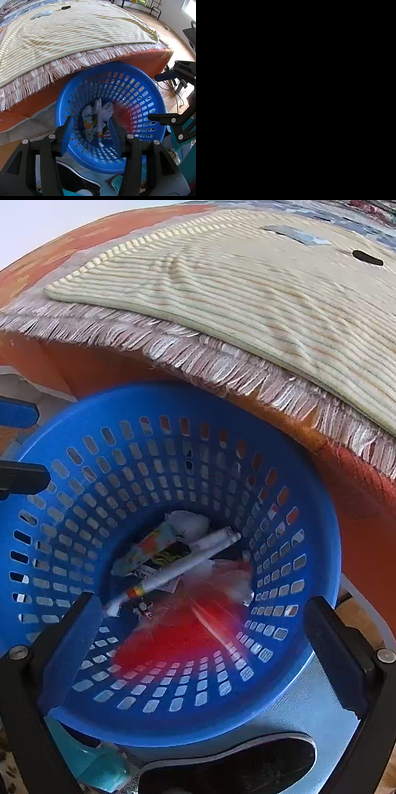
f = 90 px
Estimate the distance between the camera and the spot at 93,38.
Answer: 15.9 cm.
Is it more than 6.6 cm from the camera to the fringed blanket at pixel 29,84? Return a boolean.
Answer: True
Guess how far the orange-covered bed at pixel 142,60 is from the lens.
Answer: 22.3 cm.
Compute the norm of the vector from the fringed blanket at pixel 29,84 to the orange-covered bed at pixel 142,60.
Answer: 26.8 cm.
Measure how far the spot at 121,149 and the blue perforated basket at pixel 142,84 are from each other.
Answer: 21.2 cm.
